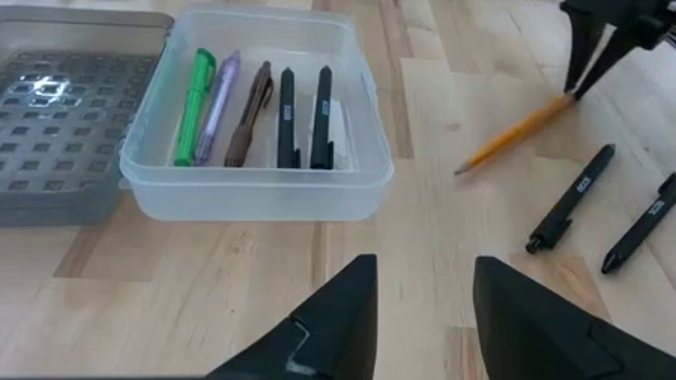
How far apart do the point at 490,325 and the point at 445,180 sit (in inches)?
9.18

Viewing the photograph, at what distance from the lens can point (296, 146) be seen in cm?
33.4

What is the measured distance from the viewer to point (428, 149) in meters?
0.344

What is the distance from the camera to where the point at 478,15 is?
1.821 feet

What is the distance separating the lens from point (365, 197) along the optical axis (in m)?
0.261

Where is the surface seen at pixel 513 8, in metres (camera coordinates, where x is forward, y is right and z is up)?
(0.586, 0.218, 0.226)

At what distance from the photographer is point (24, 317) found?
0.743ft

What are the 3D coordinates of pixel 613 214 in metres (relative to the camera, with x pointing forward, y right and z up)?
(0.299, 0.179, -0.016)

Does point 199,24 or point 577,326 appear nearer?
point 577,326

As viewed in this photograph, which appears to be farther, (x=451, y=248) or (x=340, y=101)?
(x=340, y=101)

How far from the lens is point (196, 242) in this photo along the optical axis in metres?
0.265

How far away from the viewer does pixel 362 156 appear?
0.303 meters

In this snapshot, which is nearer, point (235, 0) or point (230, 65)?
point (230, 65)

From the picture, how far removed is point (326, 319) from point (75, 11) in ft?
1.359

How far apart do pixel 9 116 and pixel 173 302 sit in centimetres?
19.2

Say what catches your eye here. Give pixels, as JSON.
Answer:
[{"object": "supply box", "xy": [260, 164]}]

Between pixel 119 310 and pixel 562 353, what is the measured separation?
21.6cm

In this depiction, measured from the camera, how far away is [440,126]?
0.368 m
